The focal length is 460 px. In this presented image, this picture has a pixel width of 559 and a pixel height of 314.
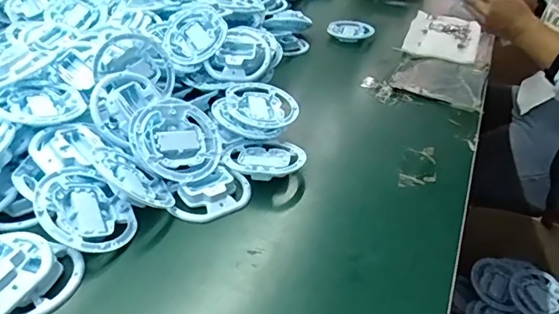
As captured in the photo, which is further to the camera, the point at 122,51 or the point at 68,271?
the point at 122,51

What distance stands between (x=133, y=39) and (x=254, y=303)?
40.9 cm

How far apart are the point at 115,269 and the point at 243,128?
0.255 meters

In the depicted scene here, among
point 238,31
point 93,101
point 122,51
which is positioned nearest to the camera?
point 93,101

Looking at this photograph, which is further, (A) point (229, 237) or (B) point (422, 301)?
(A) point (229, 237)

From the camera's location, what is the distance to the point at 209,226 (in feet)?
1.706

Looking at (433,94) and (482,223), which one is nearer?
(433,94)

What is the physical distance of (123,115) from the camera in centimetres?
58.8

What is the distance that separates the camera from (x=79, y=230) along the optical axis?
0.475 metres

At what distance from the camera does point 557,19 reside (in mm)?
805

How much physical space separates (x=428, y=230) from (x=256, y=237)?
195 mm

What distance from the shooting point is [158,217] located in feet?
1.730

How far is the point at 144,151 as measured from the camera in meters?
0.531

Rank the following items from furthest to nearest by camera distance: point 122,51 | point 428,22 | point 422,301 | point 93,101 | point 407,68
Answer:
point 428,22
point 407,68
point 122,51
point 93,101
point 422,301

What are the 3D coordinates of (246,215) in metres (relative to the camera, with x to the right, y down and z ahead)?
(-0.039, 0.069, 0.537)

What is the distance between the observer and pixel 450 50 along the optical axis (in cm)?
91.3

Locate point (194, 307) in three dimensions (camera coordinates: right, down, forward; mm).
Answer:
(-78, 139, 421)

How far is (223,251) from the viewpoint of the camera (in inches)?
19.21

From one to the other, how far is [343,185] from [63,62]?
1.366 feet

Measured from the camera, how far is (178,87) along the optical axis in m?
0.710

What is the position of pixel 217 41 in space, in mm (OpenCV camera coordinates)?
(-96, -179, 703)

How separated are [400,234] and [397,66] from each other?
48.1 centimetres

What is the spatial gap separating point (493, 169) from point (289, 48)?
1.577 ft
